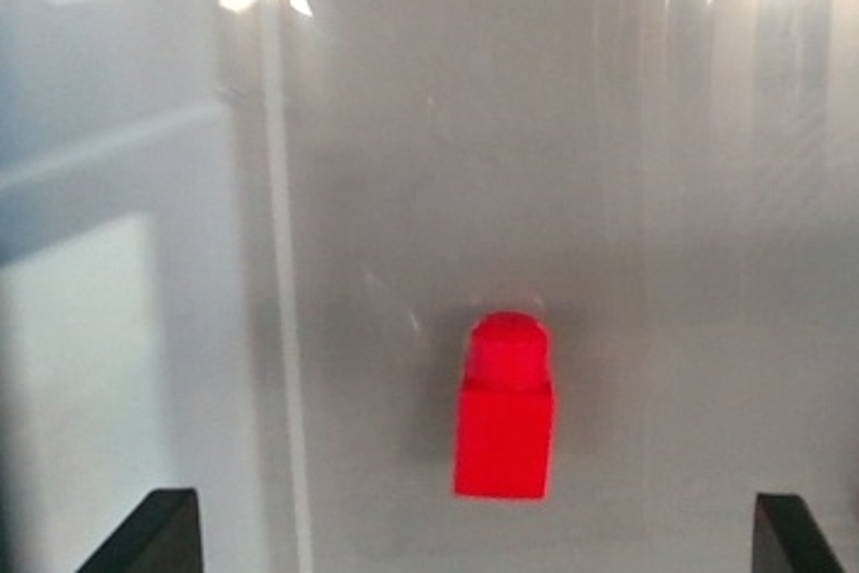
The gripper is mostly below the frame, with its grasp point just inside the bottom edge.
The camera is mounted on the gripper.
how far is the red block seen at <506, 409> off the gripper centerline, left or right, in cm? Answer in a sentence.
Answer: The TCP must translate sideways to align with the red block seen at <506, 409>, by 0.1 cm to the right.
How much reach is still needed along the approach axis to get level with the red block seen at <506, 409>, in cm? Answer in a sentence.
Answer: Projected onto the approach axis, the distance from the fingertips to the red block seen at <506, 409> comes to 13.6 cm.
